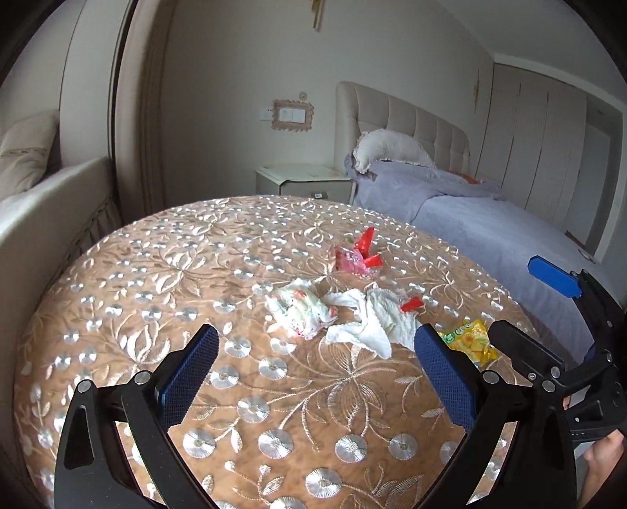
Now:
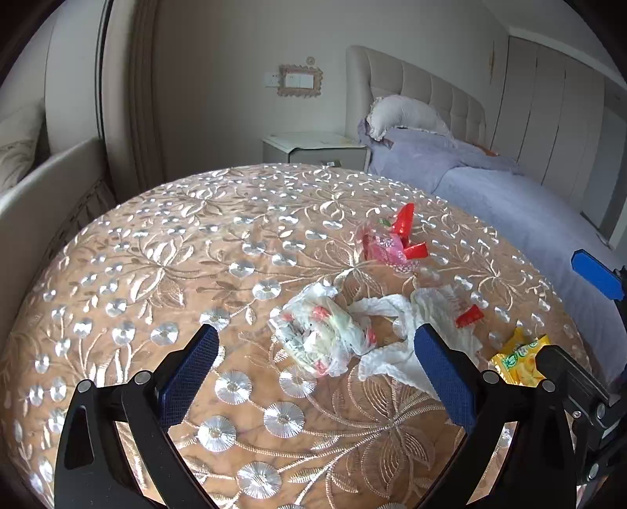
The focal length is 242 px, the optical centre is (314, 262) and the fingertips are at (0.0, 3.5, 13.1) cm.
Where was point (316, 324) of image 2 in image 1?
[295, 301]
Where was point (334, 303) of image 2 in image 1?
[309, 290]
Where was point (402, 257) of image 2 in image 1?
[365, 268]
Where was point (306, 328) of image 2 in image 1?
[289, 303]
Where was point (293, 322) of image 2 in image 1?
[281, 299]
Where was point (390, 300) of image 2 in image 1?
[350, 293]
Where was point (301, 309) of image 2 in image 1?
[286, 291]
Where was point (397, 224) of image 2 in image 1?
[359, 242]
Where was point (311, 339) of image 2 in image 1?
[292, 310]
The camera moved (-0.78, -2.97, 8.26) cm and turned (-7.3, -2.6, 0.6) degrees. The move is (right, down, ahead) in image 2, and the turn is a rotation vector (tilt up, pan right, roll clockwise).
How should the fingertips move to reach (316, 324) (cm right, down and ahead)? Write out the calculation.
Same point in image 1: (295, 301)
Lens distortion: small
Without the rotation = (295, 301) rotated by (7.3, 2.6, -0.6) degrees = (306, 270)
Shift in y = 270 - 324 = -54 px
Pixels from centre = 270 - 262 = 8 px
Depth = (focal length * move down - pixels from centre * move ahead) / shift = (242 * (-2.97) - 8 * 8.26) / (-54) = (-718.74 - 66.08) / (-54) = -784.82 / (-54) = 14.5 cm
Right of the camera = (x - centre x) * depth / focal length = (316 - 314) * 14.5 / 242 = 0.1 cm
Down from the camera = (y - centre y) * depth / focal length = (324 - 262) * 14.5 / 242 = 3.7 cm
Offset = (right, down, depth) - fingertips = (0.1, 3.7, 14.5) - (0.0, 3.5, 13.1) = (0.1, 0.2, 1.4) cm
Between the fingers? maybe
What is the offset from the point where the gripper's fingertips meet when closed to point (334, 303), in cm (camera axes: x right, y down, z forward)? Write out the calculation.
Same point in image 1: (309, 290)
Lens distortion: small
Without the rotation = (309, 290) rotated by (7.3, 2.6, -0.6) degrees = (320, 259)
Shift in y = 259 - 303 = -44 px
Pixels from centre = 259 - 262 = -3 px
Depth = (focal length * move down - pixels from centre * move ahead) / shift = (242 * (-2.97) - (-3) * 8.26) / (-44) = (-718.74 - (-24.78)) / (-44) = -693.96 / (-44) = 15.8 cm
Right of the camera = (x - centre x) * depth / focal length = (334 - 314) * 15.8 / 242 = 1.3 cm
Down from the camera = (y - centre y) * depth / focal length = (303 - 262) * 15.8 / 242 = 2.7 cm
Offset = (right, down, depth) - fingertips = (1.3, 2.7, 15.8) - (0.0, 3.5, 13.1) = (1.3, -0.8, 2.7) cm
Between the fingers? no
